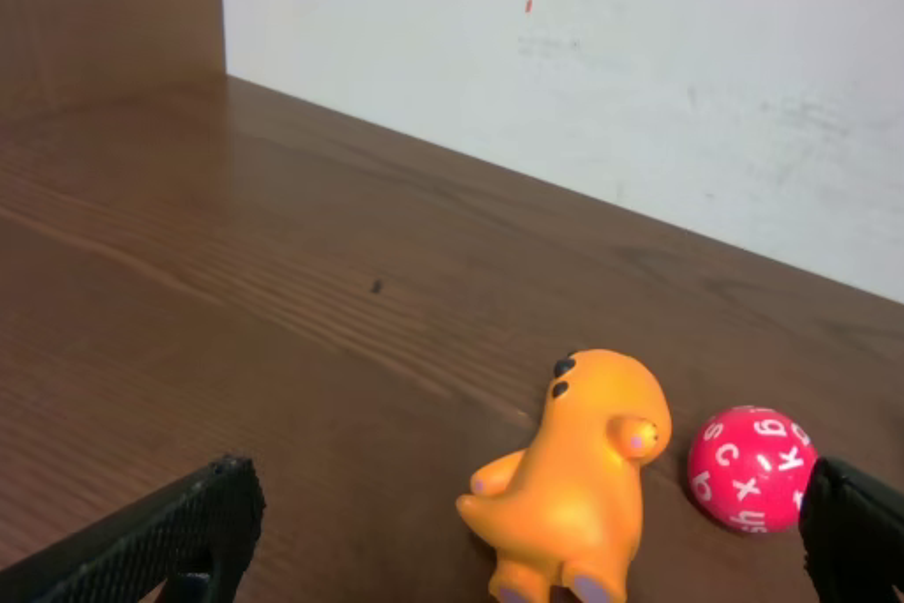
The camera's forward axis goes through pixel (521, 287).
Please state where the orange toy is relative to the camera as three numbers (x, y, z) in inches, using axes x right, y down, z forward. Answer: 0.5, 3.3, 8.7
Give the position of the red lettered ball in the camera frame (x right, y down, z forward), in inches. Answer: 4.5, 3.2, 11.1
